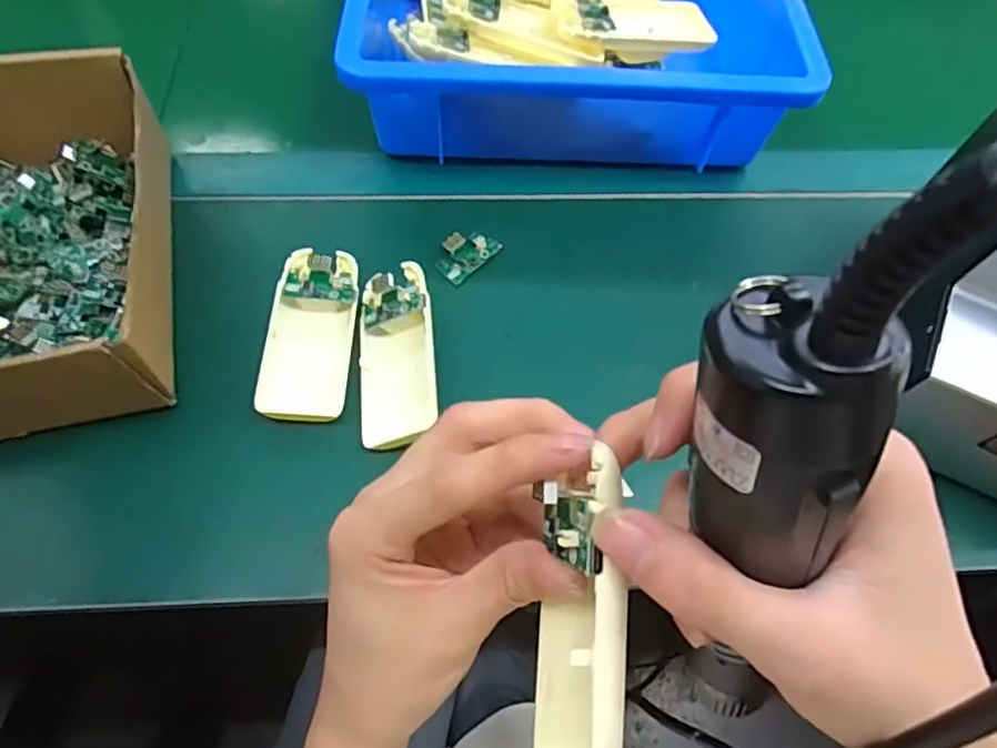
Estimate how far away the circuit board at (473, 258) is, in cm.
39.2
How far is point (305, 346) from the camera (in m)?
0.350
